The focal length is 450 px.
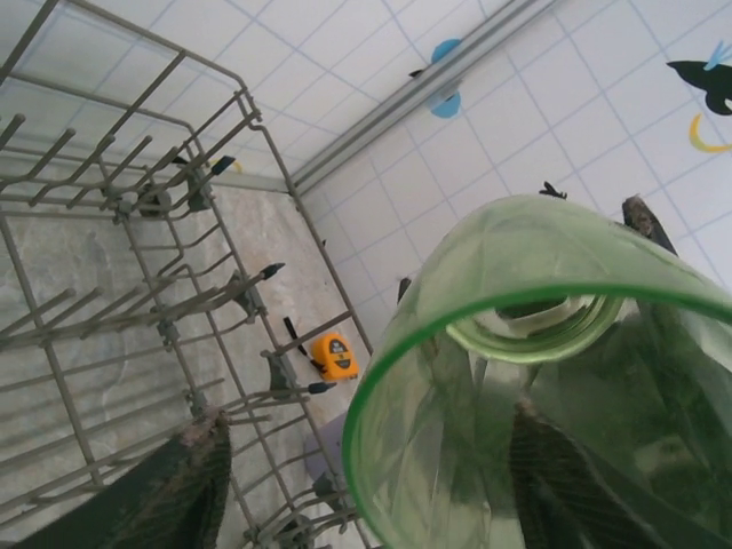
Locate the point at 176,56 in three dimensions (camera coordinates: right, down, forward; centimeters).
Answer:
(-17.1, -20.0, 40.5)

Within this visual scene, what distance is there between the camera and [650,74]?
554 mm

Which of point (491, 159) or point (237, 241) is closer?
point (237, 241)

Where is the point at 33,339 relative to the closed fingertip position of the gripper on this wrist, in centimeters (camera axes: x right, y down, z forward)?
(-22.7, 1.0, 20.7)

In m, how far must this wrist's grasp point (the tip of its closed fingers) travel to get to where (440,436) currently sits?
0.01

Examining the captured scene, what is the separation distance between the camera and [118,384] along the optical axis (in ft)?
1.10

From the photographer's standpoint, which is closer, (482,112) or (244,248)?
(244,248)

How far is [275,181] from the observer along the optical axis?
716 millimetres

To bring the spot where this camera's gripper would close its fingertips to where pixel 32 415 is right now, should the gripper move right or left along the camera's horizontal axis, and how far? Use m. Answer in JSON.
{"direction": "left", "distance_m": 0.213}

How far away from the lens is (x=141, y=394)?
0.35 metres

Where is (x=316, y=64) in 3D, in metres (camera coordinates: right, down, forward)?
(-0.056, -0.245, 0.515)

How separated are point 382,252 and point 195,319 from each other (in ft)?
1.20

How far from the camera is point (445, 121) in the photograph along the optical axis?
0.67 m

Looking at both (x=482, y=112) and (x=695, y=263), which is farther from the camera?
(x=482, y=112)

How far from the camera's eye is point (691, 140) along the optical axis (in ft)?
1.78

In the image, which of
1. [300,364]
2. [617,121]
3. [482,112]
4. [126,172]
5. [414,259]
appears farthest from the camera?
[414,259]

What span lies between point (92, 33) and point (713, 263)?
0.69 metres

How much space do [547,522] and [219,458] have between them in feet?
0.22

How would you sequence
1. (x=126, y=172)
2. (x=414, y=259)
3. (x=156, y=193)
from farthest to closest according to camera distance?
1. (x=414, y=259)
2. (x=126, y=172)
3. (x=156, y=193)

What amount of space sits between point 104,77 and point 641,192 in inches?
24.17

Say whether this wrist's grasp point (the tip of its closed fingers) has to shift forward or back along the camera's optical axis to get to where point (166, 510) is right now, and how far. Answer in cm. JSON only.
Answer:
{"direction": "back", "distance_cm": 2.5}

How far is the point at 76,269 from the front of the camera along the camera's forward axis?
35.5 centimetres

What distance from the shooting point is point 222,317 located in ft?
1.51

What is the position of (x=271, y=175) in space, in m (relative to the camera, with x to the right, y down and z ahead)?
(-0.148, -0.161, 0.713)

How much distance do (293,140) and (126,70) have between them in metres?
0.28

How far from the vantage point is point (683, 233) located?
55.7 cm

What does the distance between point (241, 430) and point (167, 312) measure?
134 mm
